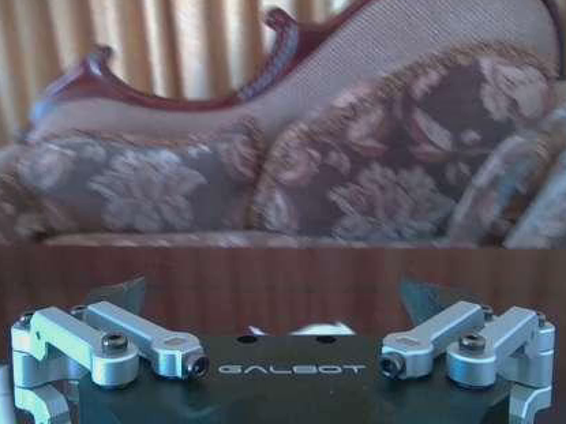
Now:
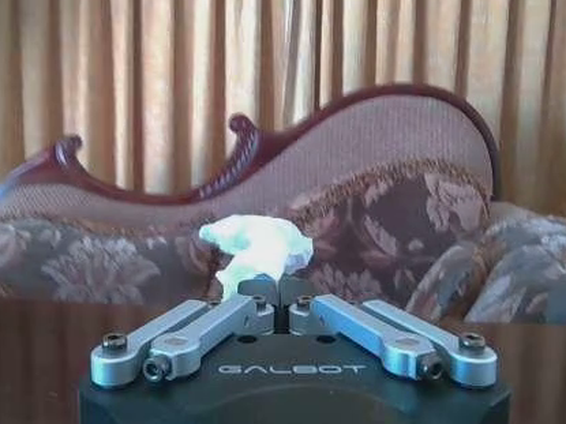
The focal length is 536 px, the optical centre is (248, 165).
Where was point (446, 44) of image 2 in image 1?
out of view
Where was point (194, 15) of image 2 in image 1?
out of view
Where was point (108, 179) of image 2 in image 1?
[146, 87]
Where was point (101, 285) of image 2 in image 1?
[149, 198]
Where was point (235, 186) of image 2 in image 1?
[276, 85]
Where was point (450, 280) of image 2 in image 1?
[510, 176]
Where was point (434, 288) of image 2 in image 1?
[492, 185]
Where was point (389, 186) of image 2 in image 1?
[441, 74]
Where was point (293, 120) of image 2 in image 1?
[334, 7]
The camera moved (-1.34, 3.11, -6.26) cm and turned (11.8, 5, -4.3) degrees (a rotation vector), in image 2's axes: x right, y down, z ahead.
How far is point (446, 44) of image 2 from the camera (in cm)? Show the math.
In image 1: out of view, so can't triangulate
Estimated depth ~ 218.3 cm
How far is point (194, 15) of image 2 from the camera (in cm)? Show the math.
In image 1: out of view, so can't triangulate
Estimated depth ~ 219.9 cm
